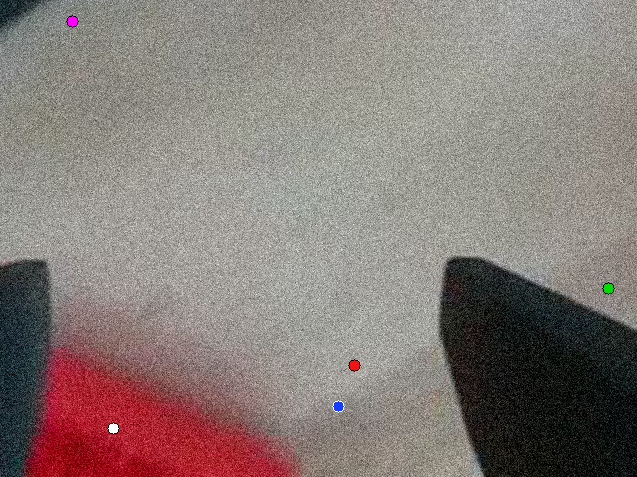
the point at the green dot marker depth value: 7 inches.
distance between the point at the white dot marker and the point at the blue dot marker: 2 inches.
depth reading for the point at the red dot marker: 7 inches.
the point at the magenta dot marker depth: 6 inches.
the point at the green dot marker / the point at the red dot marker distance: 2 inches.
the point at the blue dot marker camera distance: 7 inches.
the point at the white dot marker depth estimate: 6 inches.
